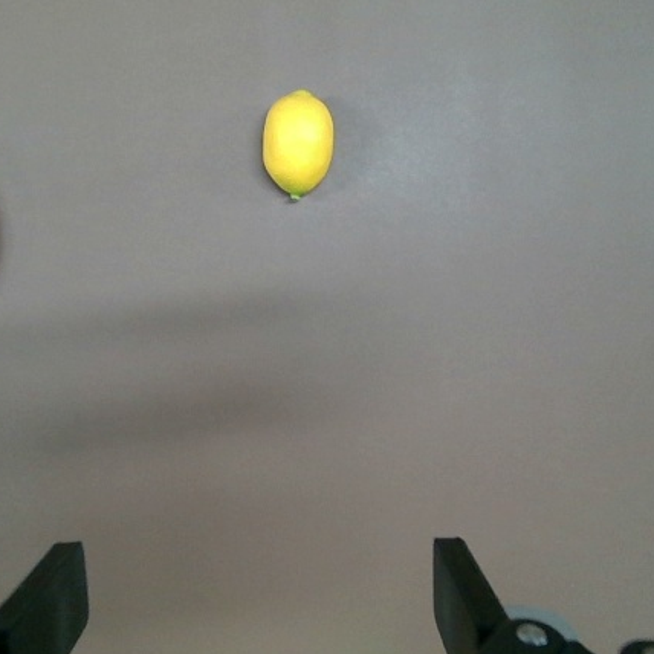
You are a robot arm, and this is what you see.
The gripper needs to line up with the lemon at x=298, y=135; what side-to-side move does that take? 1.3 centimeters to the right
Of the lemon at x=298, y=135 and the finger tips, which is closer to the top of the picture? The lemon at x=298, y=135
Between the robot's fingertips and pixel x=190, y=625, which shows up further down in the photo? Pixel x=190, y=625
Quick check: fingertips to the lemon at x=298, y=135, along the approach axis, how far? About 35.9 centimeters
